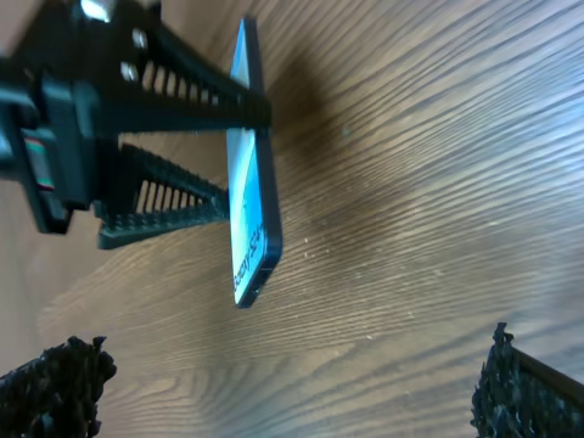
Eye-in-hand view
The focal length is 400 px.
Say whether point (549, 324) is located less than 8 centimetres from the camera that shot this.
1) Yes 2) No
2)
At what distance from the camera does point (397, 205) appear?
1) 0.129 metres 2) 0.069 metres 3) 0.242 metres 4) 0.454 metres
3)
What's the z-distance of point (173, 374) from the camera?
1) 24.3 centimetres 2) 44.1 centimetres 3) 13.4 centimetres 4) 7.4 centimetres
2)
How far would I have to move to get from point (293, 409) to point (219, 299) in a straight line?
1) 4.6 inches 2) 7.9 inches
1)
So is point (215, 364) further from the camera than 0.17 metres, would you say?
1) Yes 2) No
1)
